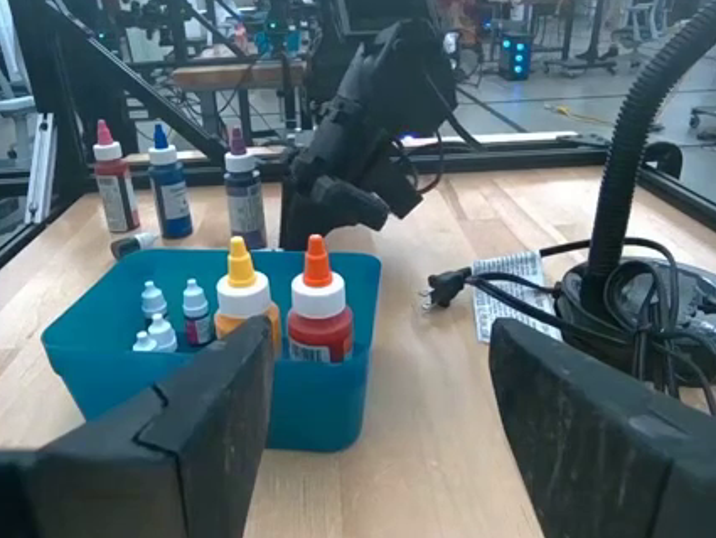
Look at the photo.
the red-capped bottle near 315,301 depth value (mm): 267
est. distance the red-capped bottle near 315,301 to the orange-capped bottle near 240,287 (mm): 39
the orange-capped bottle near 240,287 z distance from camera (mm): 273
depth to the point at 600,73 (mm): 4302
